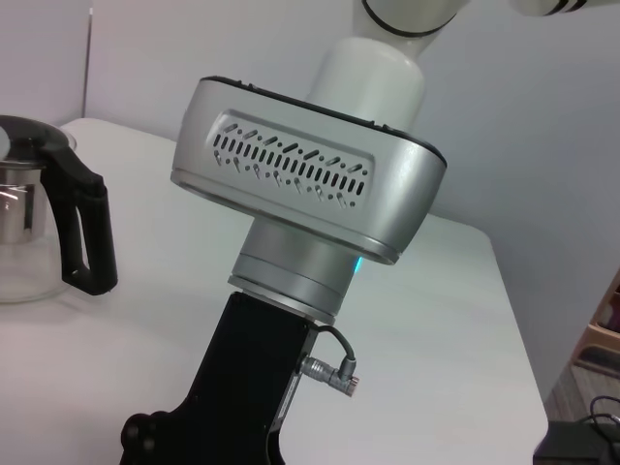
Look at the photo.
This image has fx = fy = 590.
> So how far is the surface at (181,424) from the surface at (512,182)? I need it in cm. Tell me briefly.
It comes to 68.8 cm.
> For this image, determine the depth of the surface at (310,326). I need it in cm. Tell me briefly.
26.3 cm or so.
> How far is the surface at (69,359) from me, looking through this camera? I need it in cm. Tell me briefly.
41.1 cm, roughly.
> Work out how far the surface at (512,182) is from the camera's viewpoint. I need it in cm. Tell me briefly.
83.8 cm or so.
